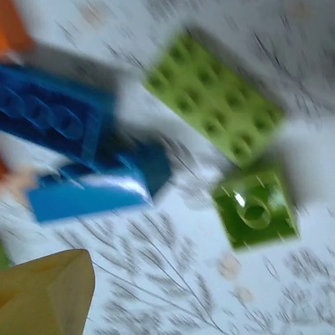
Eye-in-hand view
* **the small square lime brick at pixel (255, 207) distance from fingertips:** 0.063 m
